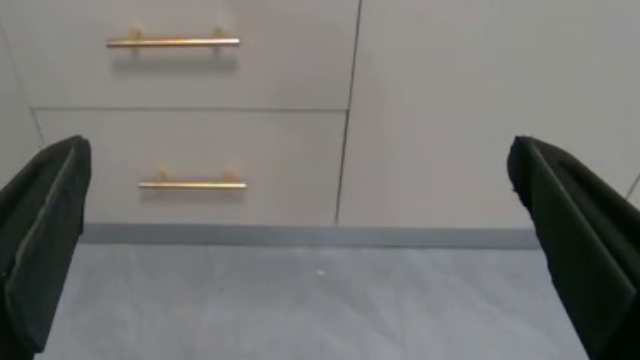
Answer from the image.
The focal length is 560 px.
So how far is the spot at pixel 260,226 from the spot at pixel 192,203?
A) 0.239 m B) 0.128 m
B

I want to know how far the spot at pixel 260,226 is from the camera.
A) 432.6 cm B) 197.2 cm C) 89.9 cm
C

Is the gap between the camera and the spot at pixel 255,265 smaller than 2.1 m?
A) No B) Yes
B

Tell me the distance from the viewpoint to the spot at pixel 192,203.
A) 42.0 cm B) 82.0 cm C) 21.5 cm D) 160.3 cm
B

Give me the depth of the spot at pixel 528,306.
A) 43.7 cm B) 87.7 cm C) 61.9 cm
B

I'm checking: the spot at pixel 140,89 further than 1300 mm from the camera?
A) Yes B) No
B

